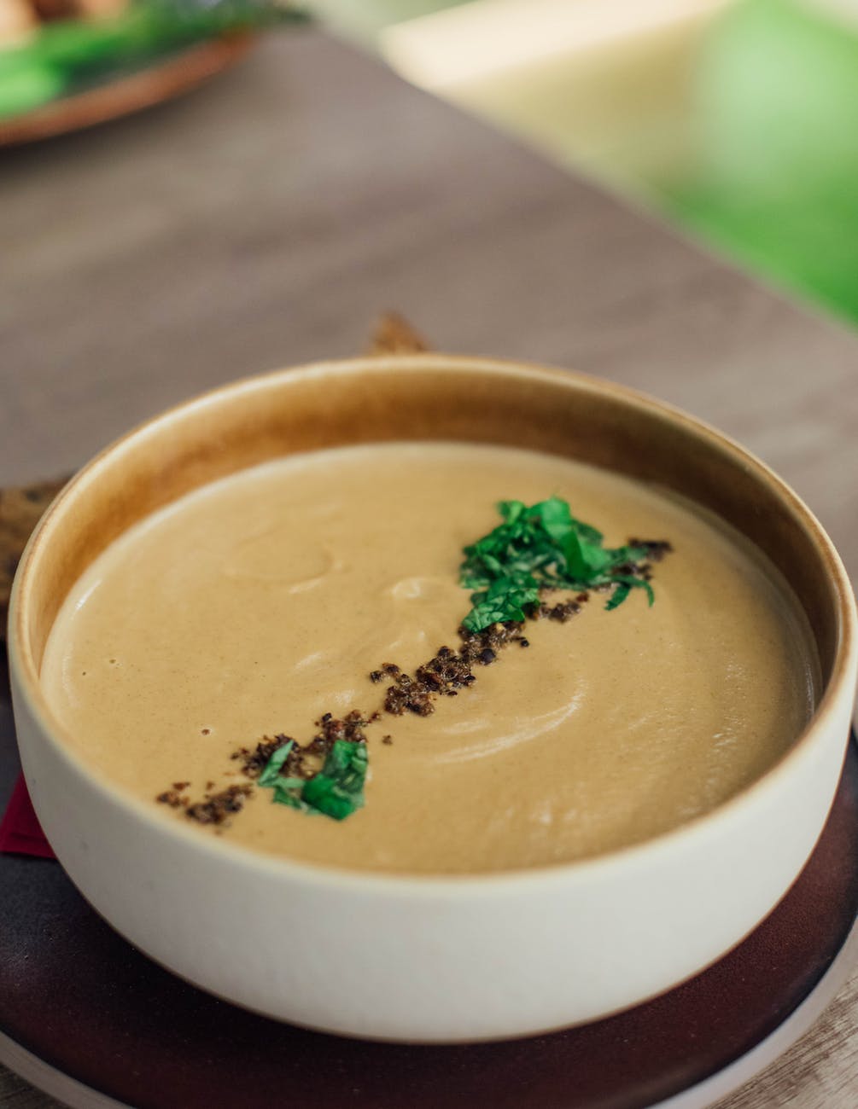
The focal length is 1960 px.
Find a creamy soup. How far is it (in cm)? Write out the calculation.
Location: (392, 592)
Edge pixels: (54, 631), (814, 687)
Size in the image = sqrt((814 - 54)^2 + (687 - 631)^2) = 762 px
Actual size ≈ 14.7 cm
Distance from the camera = focal length * actual size / size in the image = 1960 * 14.7 / 762 = 37.8 cm
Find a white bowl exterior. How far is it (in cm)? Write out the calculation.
Location: (431, 924)
Edge pixels: (71, 877), (770, 904)
Size in the image = sqrt((770 - 71)^2 + (904 - 877)^2) = 700 px
Actual size ≈ 11.0 cm
Distance from the camera = focal length * actual size / size in the image = 1960 * 11.0 / 700 = 30.8 cm
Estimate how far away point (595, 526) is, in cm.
42.2
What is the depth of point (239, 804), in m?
0.340
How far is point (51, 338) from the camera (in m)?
0.561
